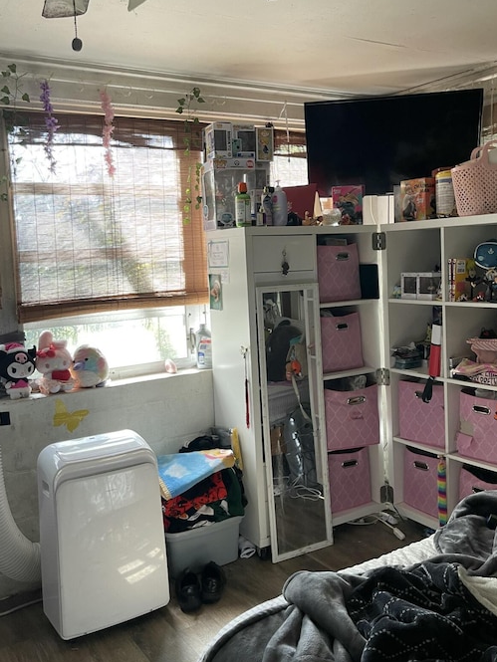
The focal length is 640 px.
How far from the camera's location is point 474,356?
307cm

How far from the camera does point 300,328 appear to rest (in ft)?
10.5

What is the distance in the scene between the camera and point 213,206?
10.6 feet

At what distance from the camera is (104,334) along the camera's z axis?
10.9ft

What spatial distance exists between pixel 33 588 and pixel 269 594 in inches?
42.6

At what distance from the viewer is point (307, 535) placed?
3.26 metres

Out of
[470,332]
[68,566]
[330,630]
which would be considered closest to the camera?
[330,630]

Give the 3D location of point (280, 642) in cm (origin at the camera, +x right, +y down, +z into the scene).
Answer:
(8, 76, 158)

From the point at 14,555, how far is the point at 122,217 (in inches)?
64.9

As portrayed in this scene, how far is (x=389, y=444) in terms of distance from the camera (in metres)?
3.46

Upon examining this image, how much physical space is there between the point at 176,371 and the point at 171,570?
990 mm

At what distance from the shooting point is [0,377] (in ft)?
9.66

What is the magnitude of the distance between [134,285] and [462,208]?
1663mm

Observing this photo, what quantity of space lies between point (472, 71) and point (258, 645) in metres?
3.12

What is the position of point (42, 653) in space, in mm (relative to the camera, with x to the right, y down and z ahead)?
(-799, 1249, 2542)

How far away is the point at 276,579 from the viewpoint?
299 cm

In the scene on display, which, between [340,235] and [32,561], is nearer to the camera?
[32,561]

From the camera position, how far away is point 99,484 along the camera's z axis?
258 cm

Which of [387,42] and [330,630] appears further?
[387,42]

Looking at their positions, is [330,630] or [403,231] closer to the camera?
[330,630]

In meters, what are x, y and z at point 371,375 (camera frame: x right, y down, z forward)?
(0.67, 0.24, 3.50)

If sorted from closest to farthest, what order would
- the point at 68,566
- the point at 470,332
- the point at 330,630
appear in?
the point at 330,630 → the point at 68,566 → the point at 470,332

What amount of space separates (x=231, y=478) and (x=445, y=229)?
1.57m
